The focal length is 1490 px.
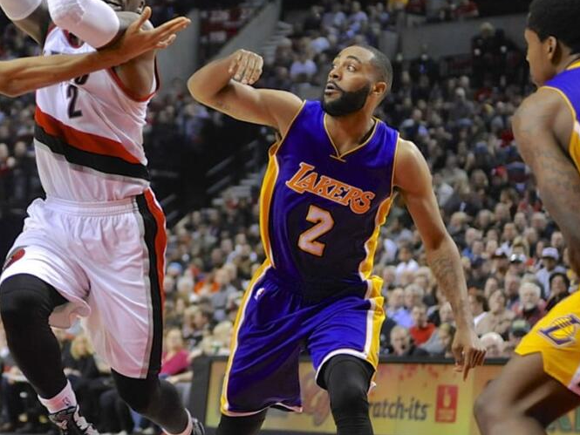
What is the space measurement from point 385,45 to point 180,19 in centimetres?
1866

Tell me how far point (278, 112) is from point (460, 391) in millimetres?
6046

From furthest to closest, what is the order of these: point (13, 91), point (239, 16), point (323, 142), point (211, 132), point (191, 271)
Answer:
point (239, 16) → point (211, 132) → point (191, 271) → point (323, 142) → point (13, 91)

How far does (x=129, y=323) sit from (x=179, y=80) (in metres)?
18.9

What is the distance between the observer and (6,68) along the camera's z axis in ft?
17.5

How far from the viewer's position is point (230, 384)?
6600mm

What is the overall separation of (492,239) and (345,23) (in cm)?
983

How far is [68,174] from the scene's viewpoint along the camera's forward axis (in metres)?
6.07

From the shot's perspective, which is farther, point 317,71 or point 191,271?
point 317,71

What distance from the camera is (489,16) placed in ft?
77.8

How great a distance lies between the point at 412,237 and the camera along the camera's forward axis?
1724 centimetres

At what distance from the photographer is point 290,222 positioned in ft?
21.7

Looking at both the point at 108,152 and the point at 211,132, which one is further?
the point at 211,132

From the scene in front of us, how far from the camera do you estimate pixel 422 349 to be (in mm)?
13129

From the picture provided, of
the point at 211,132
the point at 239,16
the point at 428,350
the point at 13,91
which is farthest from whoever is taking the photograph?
the point at 239,16

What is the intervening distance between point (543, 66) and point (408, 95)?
1671 centimetres

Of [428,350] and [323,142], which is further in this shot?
[428,350]

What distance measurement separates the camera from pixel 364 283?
6.63 m

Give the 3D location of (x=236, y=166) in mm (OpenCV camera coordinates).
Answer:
(-816, -775, 22895)

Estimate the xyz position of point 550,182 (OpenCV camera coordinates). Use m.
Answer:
(0.76, -0.10, 4.40)

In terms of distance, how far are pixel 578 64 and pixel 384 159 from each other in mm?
2038

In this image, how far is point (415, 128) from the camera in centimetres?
2005

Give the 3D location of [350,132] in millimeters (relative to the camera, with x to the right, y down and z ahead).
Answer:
(269, -382, 6693)
